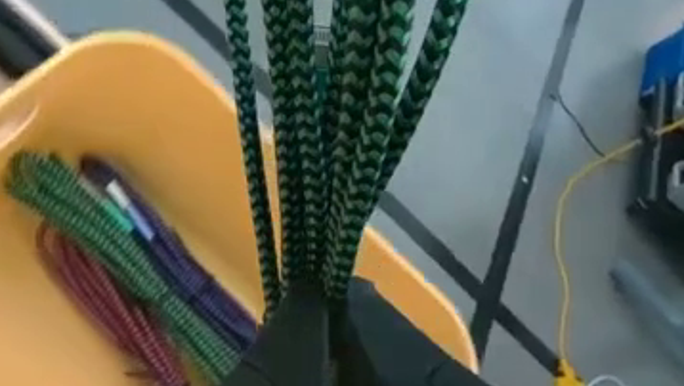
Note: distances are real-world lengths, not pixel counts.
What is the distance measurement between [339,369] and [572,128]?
2639mm

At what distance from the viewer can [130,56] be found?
8.82 inches

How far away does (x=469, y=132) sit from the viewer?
209.7 centimetres

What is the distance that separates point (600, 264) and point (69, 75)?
228.4 cm

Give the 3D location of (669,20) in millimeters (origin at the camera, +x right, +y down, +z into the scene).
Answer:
(1863, -993, 3814)

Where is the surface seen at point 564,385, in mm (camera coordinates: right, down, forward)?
(631, 552, 1856)

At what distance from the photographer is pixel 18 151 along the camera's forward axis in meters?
0.221

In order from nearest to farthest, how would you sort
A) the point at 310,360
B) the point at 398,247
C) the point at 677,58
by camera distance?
the point at 310,360
the point at 398,247
the point at 677,58

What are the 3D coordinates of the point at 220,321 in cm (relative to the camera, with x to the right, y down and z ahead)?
(-5.4, 5.7, 27.1)

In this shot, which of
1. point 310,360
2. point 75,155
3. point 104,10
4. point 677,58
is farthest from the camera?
point 677,58

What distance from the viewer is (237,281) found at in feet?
0.947

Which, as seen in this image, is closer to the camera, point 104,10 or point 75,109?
point 75,109

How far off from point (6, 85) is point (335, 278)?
23.6cm

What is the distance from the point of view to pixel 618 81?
3.035 metres

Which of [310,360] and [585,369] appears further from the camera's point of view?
[585,369]

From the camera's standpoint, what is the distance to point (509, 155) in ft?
7.202

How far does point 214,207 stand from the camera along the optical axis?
27.0 centimetres

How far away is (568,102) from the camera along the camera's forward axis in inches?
103.65

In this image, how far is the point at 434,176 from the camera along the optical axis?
6.202 feet

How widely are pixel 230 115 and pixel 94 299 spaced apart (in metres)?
0.094

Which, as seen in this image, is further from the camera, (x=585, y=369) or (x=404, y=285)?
(x=585, y=369)

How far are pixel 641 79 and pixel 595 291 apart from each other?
1.493m

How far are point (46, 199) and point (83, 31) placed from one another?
1.233m
